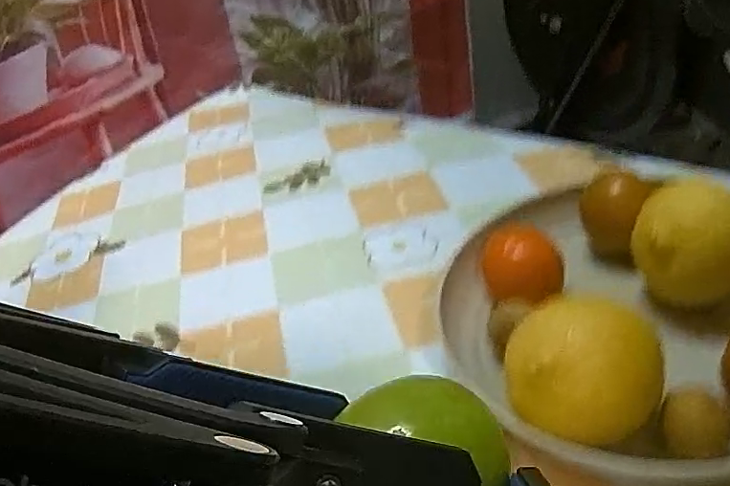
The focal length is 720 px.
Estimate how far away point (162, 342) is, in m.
0.362
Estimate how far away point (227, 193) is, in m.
0.477
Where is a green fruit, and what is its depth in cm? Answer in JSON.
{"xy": [424, 407], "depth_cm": 14.4}
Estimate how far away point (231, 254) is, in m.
0.418
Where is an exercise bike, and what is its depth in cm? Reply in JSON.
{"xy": [626, 17], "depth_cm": 110.9}
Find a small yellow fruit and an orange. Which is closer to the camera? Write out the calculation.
Small yellow fruit: pixel (584, 364), depth ~ 23.2 cm
Orange: pixel (519, 259), depth ~ 31.5 cm
Comparison: 23.2 < 31.5
Closer to the camera: small yellow fruit
